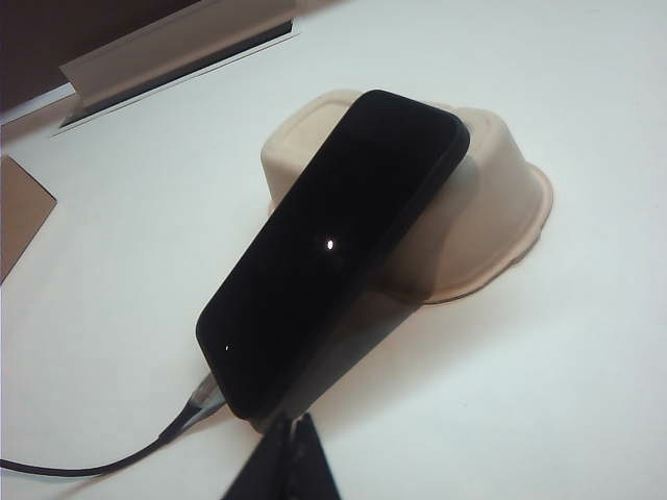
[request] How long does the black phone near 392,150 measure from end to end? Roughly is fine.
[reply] around 16 cm
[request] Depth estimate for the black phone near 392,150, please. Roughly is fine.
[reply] About 22 cm from the camera.
